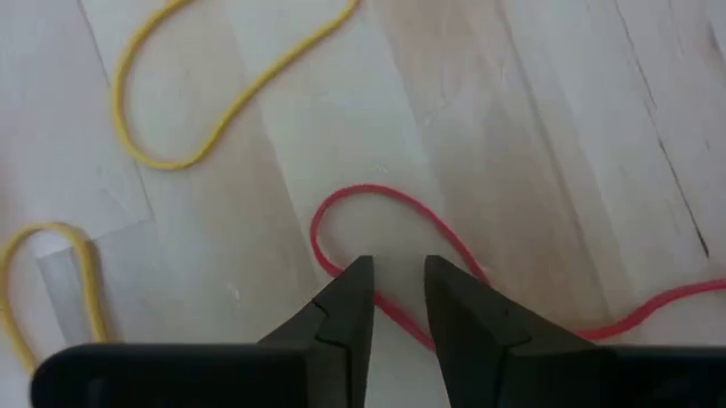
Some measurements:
What's the left-right separation from the fingertips to the red strip at (686, 290)? Measure in metres. Right by 0.09 m.
Work out how far the red strip at (686, 290) is from the camera's viewpoint. Measure in metres. 0.11 m.
